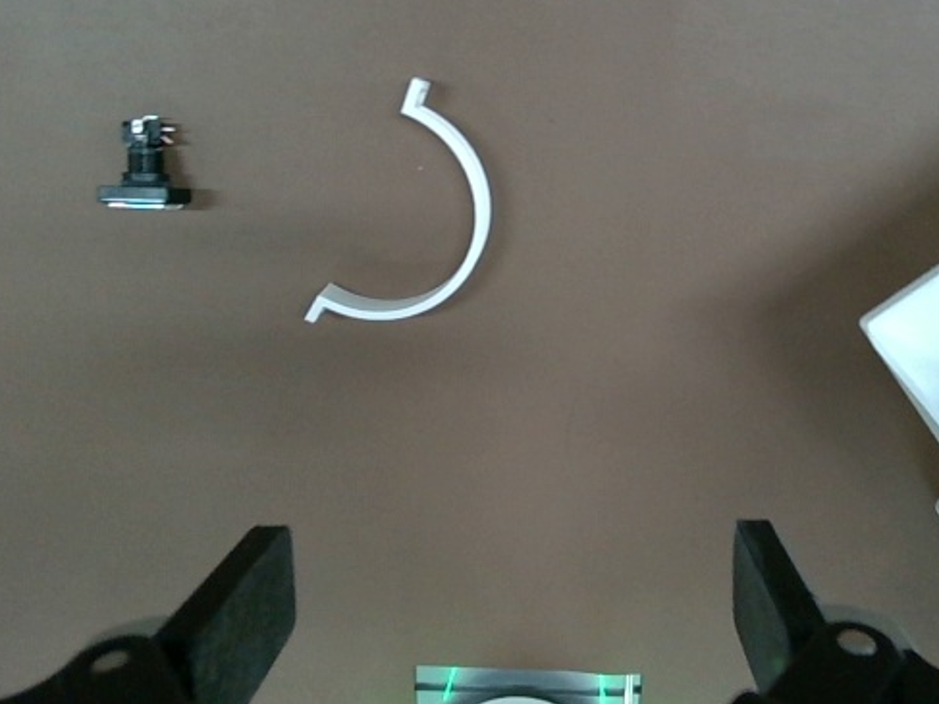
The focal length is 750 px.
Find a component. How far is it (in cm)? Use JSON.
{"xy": [145, 189], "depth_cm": 52.3}
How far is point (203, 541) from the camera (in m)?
0.611
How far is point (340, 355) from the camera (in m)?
0.571
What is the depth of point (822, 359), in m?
0.565
